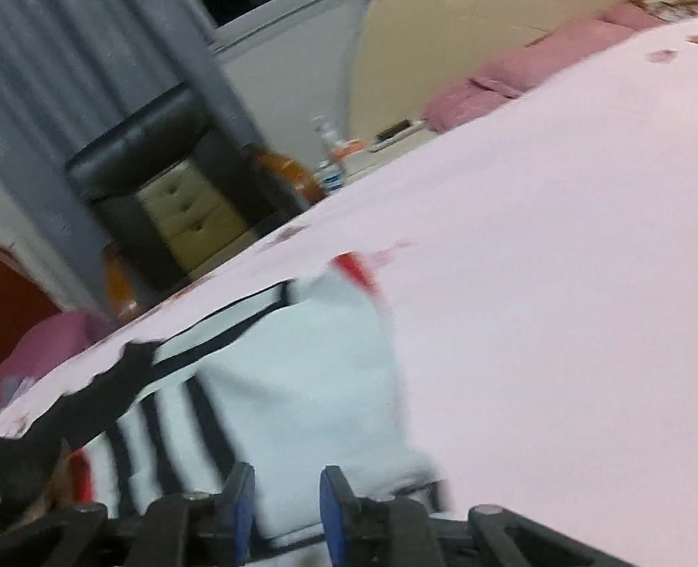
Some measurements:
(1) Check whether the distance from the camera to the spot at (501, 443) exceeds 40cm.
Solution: Nope
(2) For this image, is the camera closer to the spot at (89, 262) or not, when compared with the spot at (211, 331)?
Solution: Nope
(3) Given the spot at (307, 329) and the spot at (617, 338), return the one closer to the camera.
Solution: The spot at (617, 338)
